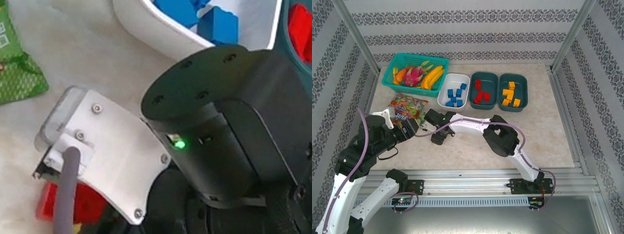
<question>I want to know how far the point at column 271, row 129 is from the camera. Report lengths in m.</question>
<answer>Roughly 0.186 metres</answer>
<question>If you measured from the camera, would the point at column 264, row 37 or the point at column 25, row 223 be closer?</question>
<answer>The point at column 25, row 223</answer>
<question>How far is the point at column 69, row 49 from where the picture was taken? Report lengths in m.</question>
<answer>Roughly 0.428 metres</answer>
<question>How much farther away does the point at column 105, row 5 sit than the point at column 32, row 163? Report lengths in m.</question>
<answer>Roughly 0.079 metres</answer>
<question>Say the depth of the point at column 140, row 220. Report lengths in m.</question>
<answer>Roughly 0.287 metres</answer>
<question>Find the distance between the point at column 25, row 223 and the point at column 105, row 5. Report lengths in m.</question>
<answer>Roughly 0.214 metres</answer>
<question>Estimate the real-world distance between the point at column 271, row 129 and the point at column 264, row 37. Report lengths in m.</question>
<answer>Roughly 0.305 metres</answer>
